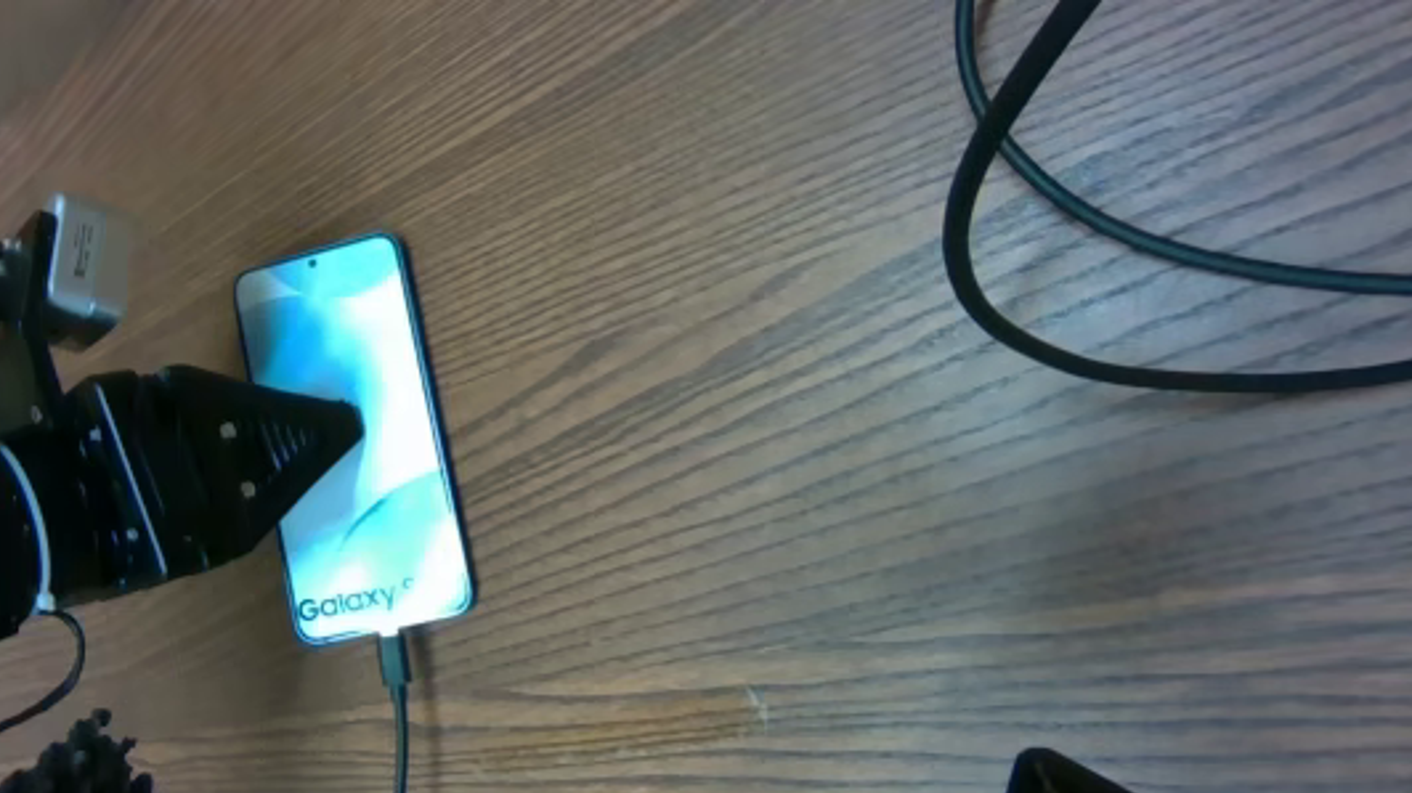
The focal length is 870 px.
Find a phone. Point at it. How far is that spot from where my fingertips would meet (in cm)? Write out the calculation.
Where the fingertips would meet: pixel (584, 789), depth ~ 9.5 cm
Phone: pixel (325, 306), depth ~ 37.0 cm
Forward = object depth - fingertip depth = 37.0 - 9.5 = 27.5 cm
Right of the fingertips ~ -11.2 cm
Down from the fingertips ~ -10.7 cm
Total distance = sqrt(forward**2 + right**2 + down**2) = sqrt(27.5**2 + (-11.2)**2 + (-10.7)**2) = 31.6 cm
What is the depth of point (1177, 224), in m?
0.225
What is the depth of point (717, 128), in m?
0.287
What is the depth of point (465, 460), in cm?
34.8
